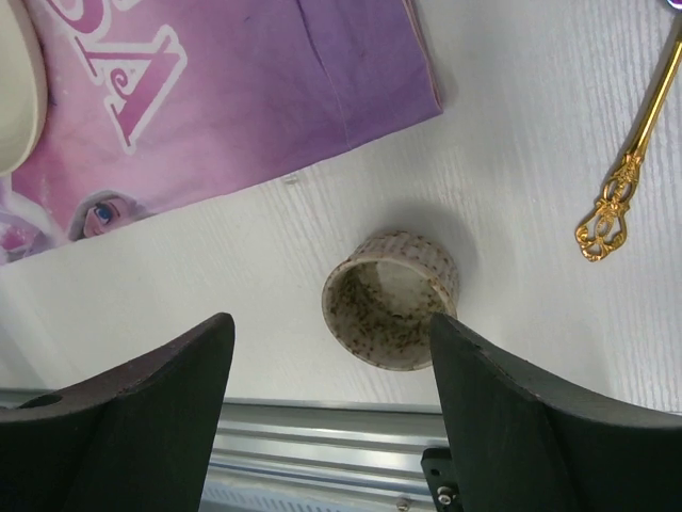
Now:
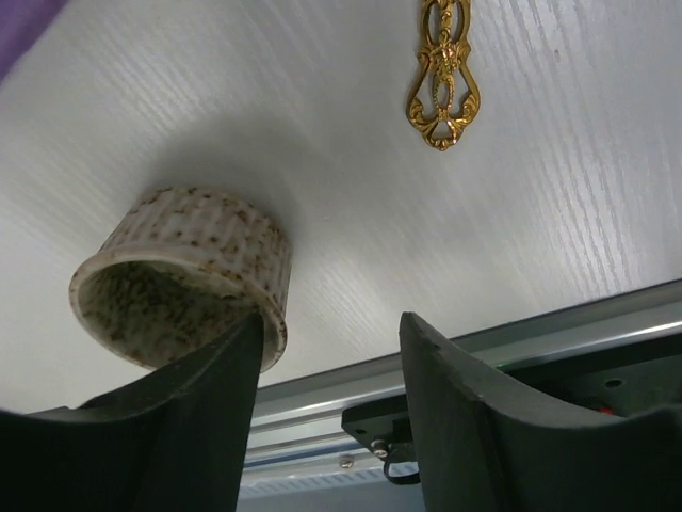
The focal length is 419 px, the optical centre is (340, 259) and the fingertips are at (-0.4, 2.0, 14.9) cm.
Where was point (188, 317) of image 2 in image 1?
[367, 319]
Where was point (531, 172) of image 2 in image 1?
[646, 294]
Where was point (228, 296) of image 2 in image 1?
[399, 314]
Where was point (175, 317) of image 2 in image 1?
[360, 316]
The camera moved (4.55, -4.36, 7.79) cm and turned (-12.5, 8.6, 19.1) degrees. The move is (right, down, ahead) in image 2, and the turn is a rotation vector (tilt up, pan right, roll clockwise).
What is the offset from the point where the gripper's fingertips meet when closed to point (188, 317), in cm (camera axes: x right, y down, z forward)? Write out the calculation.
Match in image 1: (367, 319)
Lens distortion: small
Without the rotation = (367, 319) rotated by (12.5, -8.6, -19.1) degrees = (308, 227)
Parallax in x = 308 - 188 = 120 px
Pixels from centre = 308 - 340 = -32 px
Depth = (focal length * move right - pixels from centre * move ahead) / parallax = (419 * 4.55 - (-32) * 7.79) / 120 = (1906.45 - (-249.28)) / 120 = 2155.73 / 120 = 18.0 cm
Right of the camera = (x - centre x) * depth / focal length = (188 - 340) * 18.0 / 419 = -6.5 cm
Down from the camera = (y - centre y) * depth / focal length = (317 - 259) * 18.0 / 419 = 2.5 cm
Offset = (right, down, depth) - fingertips = (-6.5, 2.5, 18.0) - (-0.4, 2.0, 14.9) = (-6.1, 0.5, 3.1) cm
Would closing now pinch that exact spot? no
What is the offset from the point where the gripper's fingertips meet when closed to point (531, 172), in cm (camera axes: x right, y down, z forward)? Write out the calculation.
Match in image 1: (646, 294)
Lens distortion: small
Without the rotation = (646, 294) rotated by (12.5, -8.6, -19.1) degrees = (547, 118)
Parallax in y = 118 - 172 = -54 px
Pixels from centre = 118 - 259 = -141 px
Depth = (focal length * move down - pixels from centre * move ahead) / parallax = (419 * (-4.36) - (-141) * 7.79) / (-54) = (-1826.84 - (-1098.39)) / (-54) = -728.45 / (-54) = 13.5 cm
Right of the camera = (x - centre x) * depth / focal length = (531 - 340) * 13.5 / 419 = 6.2 cm
Down from the camera = (y - centre y) * depth / focal length = (172 - 259) * 13.5 / 419 = -2.8 cm
Offset = (right, down, depth) - fingertips = (6.2, -2.8, 13.5) - (-0.4, 2.0, 14.9) = (6.6, -4.8, -1.4) cm
Would closing now pinch that exact spot? no
